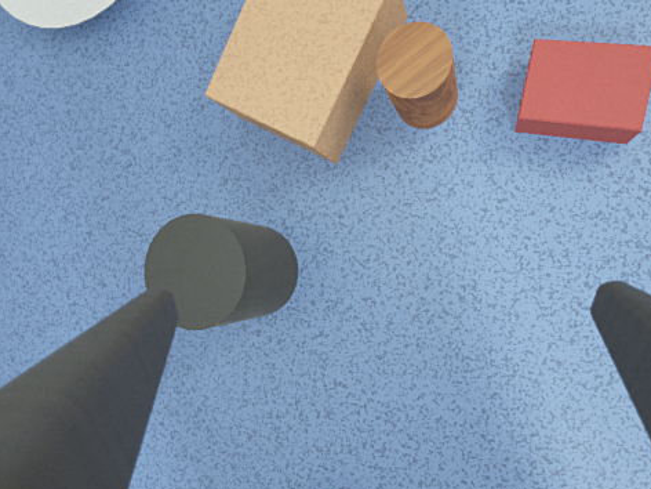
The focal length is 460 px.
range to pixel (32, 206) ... 36.9 cm
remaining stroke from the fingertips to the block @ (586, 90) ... 15.6 cm
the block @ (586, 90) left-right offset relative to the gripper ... Right 11.5 cm
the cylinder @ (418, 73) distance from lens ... 23.2 cm
